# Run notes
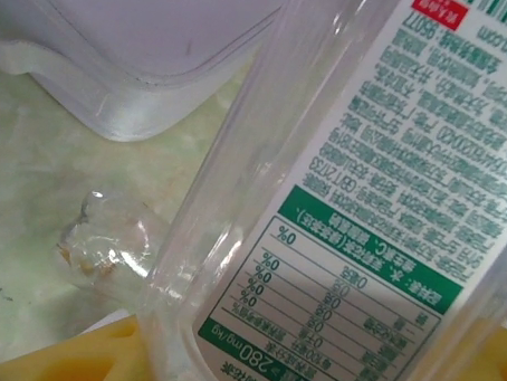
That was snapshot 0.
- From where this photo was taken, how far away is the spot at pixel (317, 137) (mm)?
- 67 mm
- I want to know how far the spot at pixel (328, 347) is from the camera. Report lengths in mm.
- 73 mm
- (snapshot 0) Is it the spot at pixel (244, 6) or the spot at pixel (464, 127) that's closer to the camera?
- the spot at pixel (464, 127)
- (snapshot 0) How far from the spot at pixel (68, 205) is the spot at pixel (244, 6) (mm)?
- 190 mm
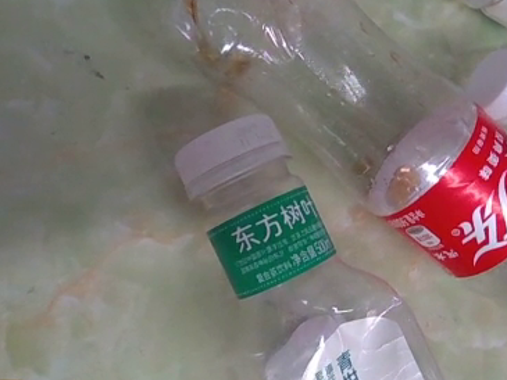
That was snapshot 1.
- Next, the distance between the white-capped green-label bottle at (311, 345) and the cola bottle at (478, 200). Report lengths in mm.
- 85 mm
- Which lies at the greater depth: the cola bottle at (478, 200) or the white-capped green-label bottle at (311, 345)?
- the cola bottle
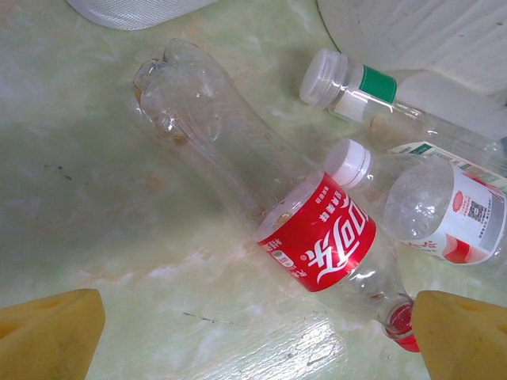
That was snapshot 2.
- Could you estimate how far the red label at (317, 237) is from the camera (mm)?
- 167 mm
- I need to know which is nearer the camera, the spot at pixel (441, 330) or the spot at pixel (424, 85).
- the spot at pixel (441, 330)
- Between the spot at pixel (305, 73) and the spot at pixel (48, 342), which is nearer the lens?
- the spot at pixel (48, 342)
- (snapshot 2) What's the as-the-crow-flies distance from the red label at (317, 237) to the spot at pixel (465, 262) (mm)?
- 127 mm
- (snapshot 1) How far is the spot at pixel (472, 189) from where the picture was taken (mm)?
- 198 mm
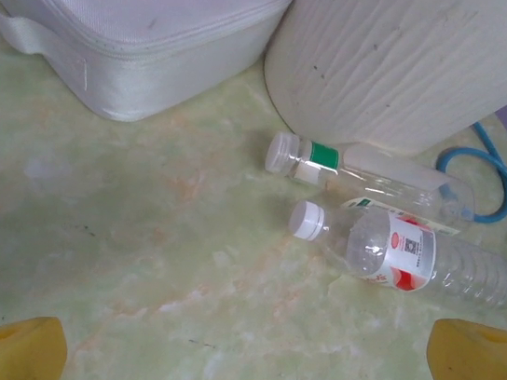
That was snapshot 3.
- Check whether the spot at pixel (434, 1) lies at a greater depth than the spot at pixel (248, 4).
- nope
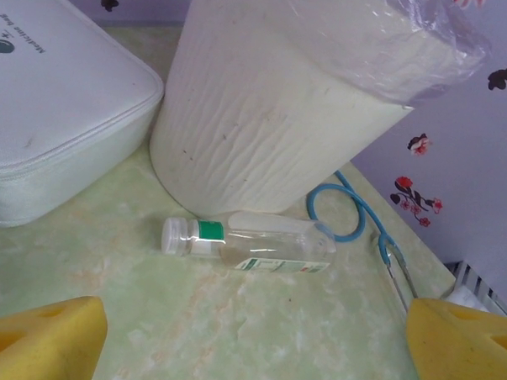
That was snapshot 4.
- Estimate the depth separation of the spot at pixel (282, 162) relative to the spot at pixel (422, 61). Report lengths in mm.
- 92 mm
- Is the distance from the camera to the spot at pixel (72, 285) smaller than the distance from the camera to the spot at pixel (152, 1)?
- yep
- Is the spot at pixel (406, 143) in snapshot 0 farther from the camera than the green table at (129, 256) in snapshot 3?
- nope
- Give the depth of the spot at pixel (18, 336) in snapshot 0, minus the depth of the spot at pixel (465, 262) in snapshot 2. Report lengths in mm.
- 52 mm
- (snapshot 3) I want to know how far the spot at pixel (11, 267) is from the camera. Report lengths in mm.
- 247 mm
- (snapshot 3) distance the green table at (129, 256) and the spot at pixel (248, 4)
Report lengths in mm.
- 235 mm
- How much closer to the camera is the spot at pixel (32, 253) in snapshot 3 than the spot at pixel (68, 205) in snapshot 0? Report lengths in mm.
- 51 mm
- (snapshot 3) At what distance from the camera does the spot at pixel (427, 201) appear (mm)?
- 354 mm
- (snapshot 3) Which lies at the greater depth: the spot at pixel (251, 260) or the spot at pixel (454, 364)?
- the spot at pixel (251, 260)
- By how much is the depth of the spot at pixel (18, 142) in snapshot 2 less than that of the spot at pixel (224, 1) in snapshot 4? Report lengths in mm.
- 60 mm
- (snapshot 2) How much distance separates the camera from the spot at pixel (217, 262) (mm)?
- 207 mm
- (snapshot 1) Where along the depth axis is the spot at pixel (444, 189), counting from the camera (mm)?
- 198 mm
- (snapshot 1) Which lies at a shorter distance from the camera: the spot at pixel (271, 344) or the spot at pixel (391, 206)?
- the spot at pixel (271, 344)
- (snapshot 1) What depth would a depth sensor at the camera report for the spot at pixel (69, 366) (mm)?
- 193 mm
